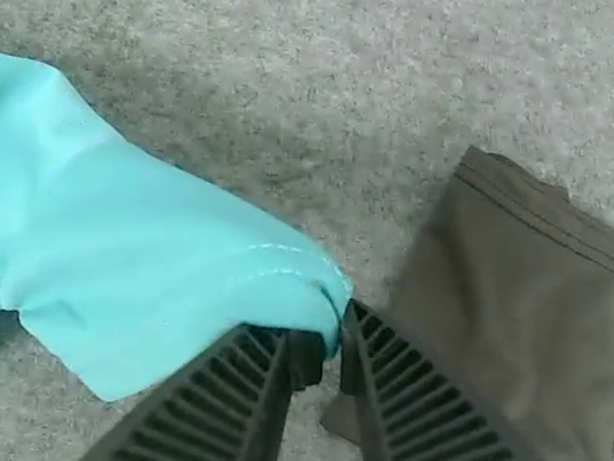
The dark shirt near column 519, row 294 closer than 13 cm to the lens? no
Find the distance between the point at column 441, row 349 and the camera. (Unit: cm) 31.6 cm
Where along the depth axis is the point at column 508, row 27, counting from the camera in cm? 37.4 cm
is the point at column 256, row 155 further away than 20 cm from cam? yes
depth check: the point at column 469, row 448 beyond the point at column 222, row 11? no
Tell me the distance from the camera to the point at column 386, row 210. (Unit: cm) 34.0 cm
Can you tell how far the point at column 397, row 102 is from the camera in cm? 35.1 cm
